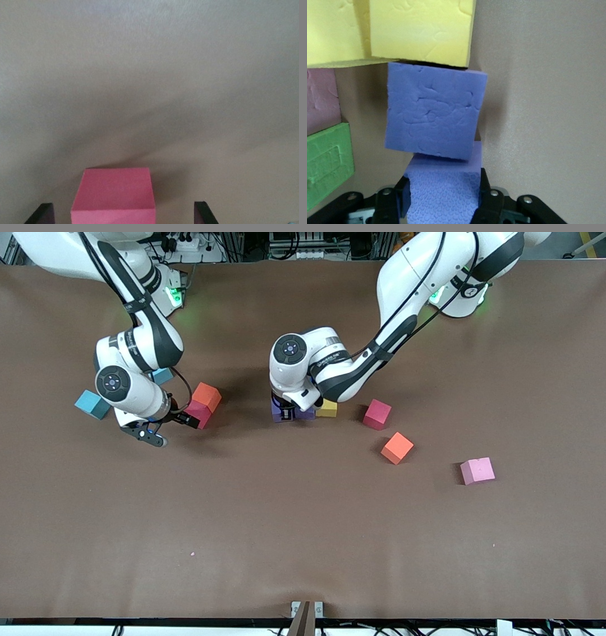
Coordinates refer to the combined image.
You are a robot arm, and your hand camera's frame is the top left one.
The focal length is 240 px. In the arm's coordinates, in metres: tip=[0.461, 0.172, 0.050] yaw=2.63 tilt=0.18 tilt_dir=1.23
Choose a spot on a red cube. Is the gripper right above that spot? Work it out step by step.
Red cube: at (115, 219)
Spot straight below the gripper: (124, 194)
Offset right in the image ≈ -0.008 m
Offset up in the image ≈ -0.011 m
Image right, in the arm's axes = (cos(yaw), sin(yaw)) = (cos(2.63), sin(2.63)) = (-0.872, 0.490)
Image up, in the arm's axes = (-sin(yaw), cos(yaw)) = (-0.490, -0.872)
Move = offset right × image right + offset up × image up = -0.008 × (-0.872, 0.490) + (-0.011) × (-0.490, -0.872) = (0.012, 0.006) m
Goal = tip + move = (0.461, 0.172) + (0.012, 0.006) = (0.473, 0.178) m
Distance to move = √(0.012² + 0.006²) = 0.013 m
Lined up (within 0.02 m)? 0.013 < 0.02, so yes
